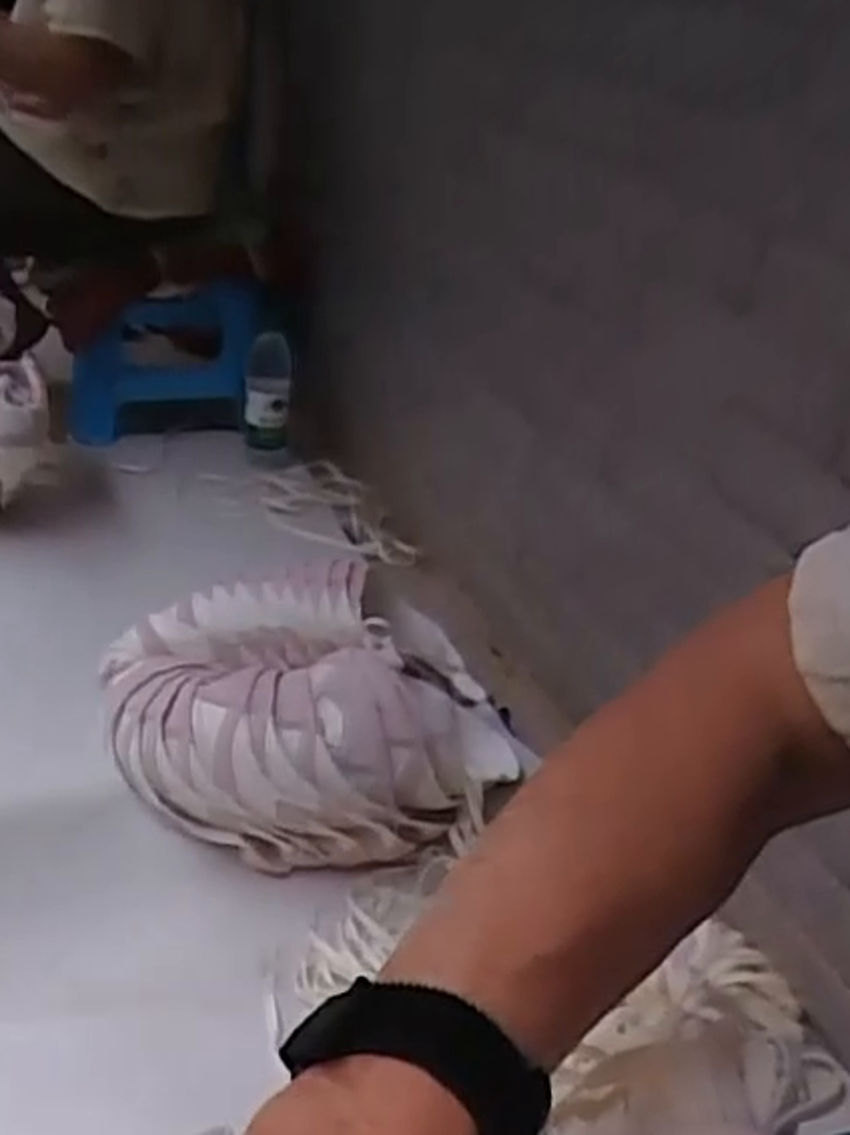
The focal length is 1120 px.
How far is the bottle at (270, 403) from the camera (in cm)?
159.7
